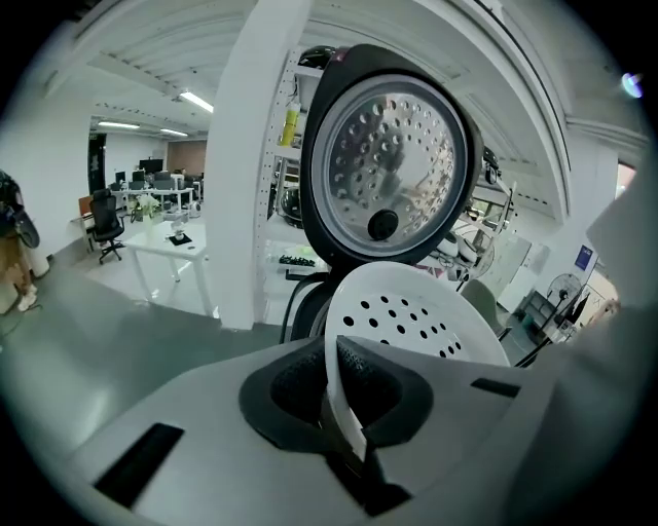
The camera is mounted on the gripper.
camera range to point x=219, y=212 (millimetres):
625
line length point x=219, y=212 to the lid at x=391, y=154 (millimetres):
760
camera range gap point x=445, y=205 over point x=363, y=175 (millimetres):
49
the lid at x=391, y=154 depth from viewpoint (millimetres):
153
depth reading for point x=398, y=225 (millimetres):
219
